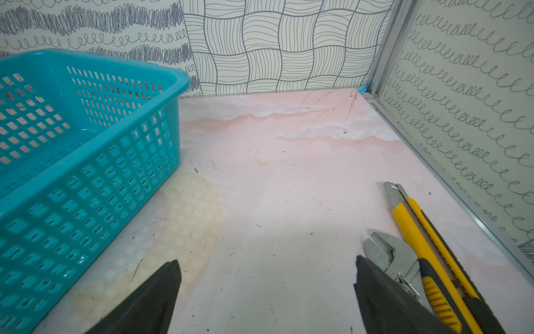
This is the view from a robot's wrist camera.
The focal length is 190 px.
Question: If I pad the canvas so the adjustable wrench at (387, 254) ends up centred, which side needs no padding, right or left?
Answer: left

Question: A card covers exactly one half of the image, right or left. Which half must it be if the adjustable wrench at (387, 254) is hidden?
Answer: right

